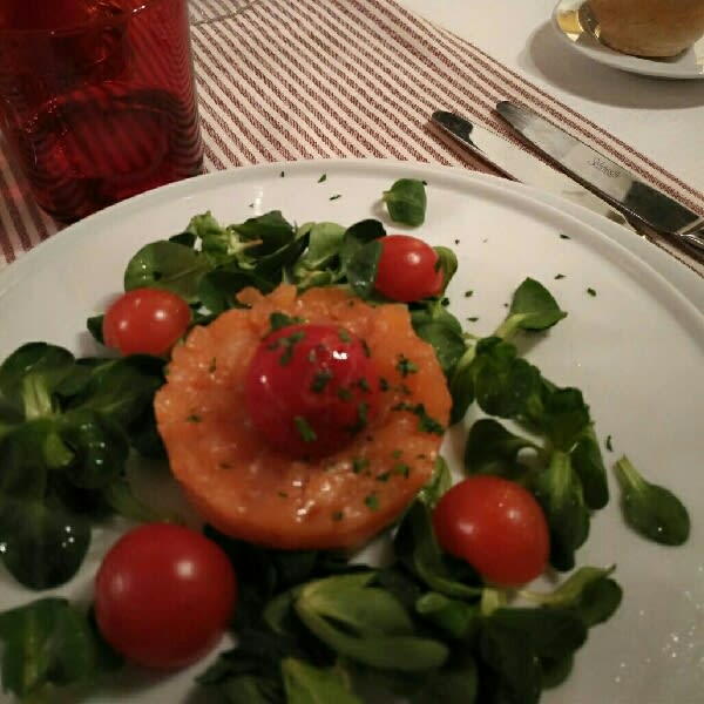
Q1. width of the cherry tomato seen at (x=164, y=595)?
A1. Best guess: 0.032 meters.

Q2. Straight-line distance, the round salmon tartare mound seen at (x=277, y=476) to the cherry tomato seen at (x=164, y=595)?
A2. About 0.043 meters apart.

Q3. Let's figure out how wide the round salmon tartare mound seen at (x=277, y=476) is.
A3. That'd be about 0.073 meters.

